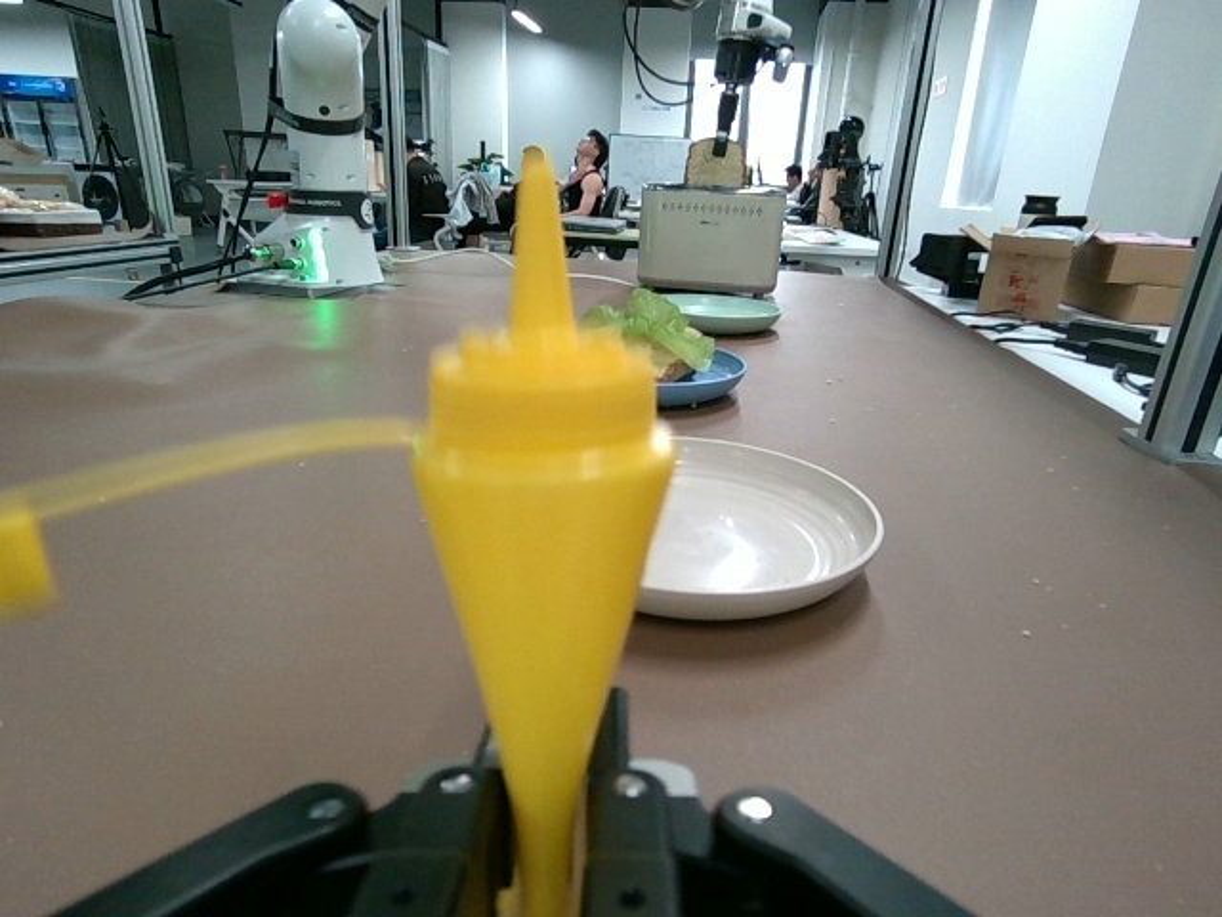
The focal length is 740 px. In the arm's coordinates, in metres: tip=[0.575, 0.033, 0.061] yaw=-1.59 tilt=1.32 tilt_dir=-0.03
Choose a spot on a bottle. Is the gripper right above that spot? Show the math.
Bottle: pixel (545, 453)
Where the gripper would land: below the picture
Gap right in the picture ≈ -0.002 m
Gap up in the picture ≈ -0.030 m (measured parallel to the ground, though from here the point appears above the landing spot)
Picture right, in the arm's axes = (cos(yaw), sin(yaw)) = (cos(-1.59), sin(-1.59)) = (-0.019, -1.000)
Picture up, in the arm's axes = (-sin(yaw), cos(yaw)) = (1.000, -0.019)
Move = gap right * picture right + gap up * picture up = -0.002 * (-0.019, -1.000) + (-0.030) * (1.000, -0.019) = (-0.030, 0.003) m
New position = tip + move = (0.575, 0.033) + (-0.030, 0.003) = (0.545, 0.036) m
Length of the move = sqrt((-0.030)^2 + 0.003^2) = 0.030 m
Lined up (within 0.02 m)? 0.030 >= 0.02, so no
